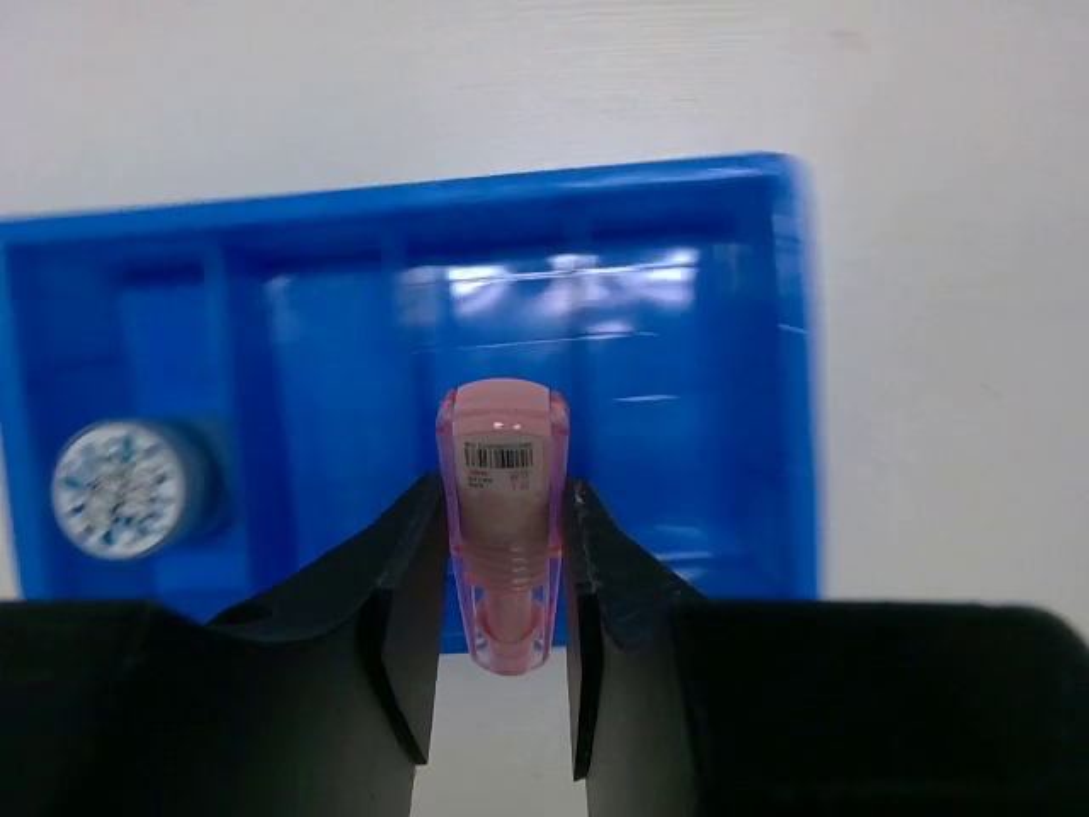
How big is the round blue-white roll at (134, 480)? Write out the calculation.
Real span ≈ 6.2 cm
Opposite edges: (134, 419), (134, 557)
Span in pixels = 557 − 419 = 138 px
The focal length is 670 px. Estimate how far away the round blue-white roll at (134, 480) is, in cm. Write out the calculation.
Depth = focal length × real span / span in pixels = 670 × 6.2 / 138 = 30.1 cm
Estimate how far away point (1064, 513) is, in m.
0.356
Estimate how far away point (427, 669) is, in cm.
11.0
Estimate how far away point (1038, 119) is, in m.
0.341
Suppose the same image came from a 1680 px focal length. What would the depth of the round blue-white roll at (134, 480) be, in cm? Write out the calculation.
Depth = focal length × real span / span in pixels = 1680 × 6.2 / 138 = 75.5 cm
